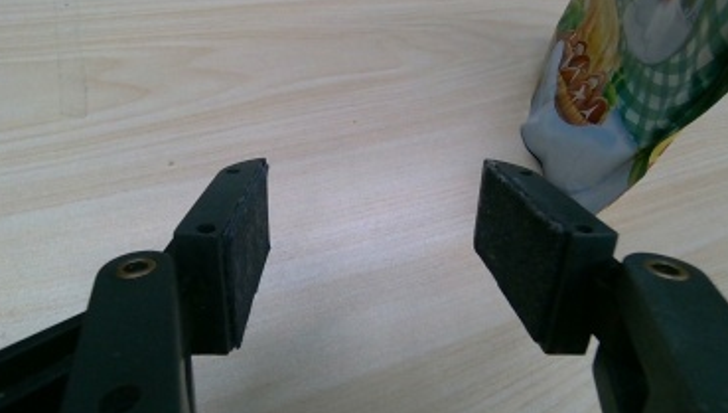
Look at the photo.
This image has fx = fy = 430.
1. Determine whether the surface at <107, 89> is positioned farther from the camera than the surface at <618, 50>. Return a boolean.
true
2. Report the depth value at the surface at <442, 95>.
197 millimeters
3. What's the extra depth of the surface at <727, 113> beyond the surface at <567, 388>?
95 millimeters
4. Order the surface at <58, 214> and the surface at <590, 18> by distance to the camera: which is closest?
the surface at <58, 214>
